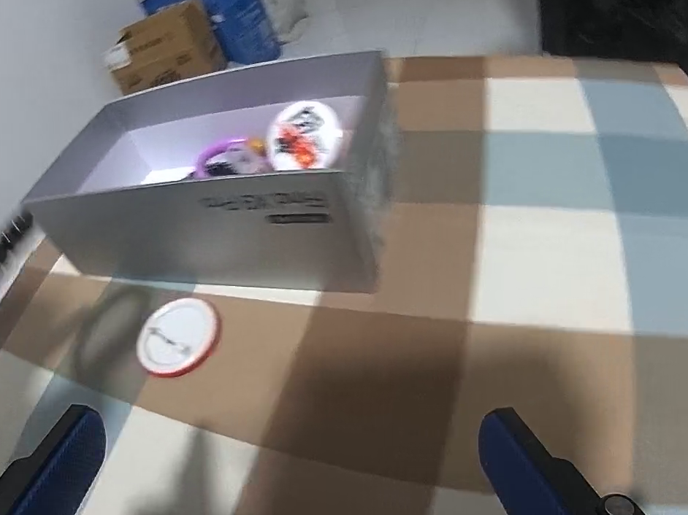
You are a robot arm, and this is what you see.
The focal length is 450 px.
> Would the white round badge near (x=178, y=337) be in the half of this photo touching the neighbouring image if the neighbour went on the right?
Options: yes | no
no
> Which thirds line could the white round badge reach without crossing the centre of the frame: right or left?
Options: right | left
left
